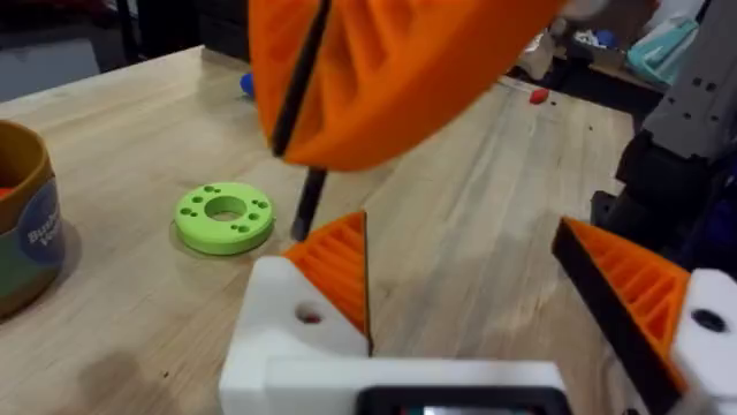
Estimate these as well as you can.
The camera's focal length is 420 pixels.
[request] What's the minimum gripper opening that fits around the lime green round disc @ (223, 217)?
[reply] 8.5 cm.
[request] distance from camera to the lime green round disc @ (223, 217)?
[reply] 41.1 cm.
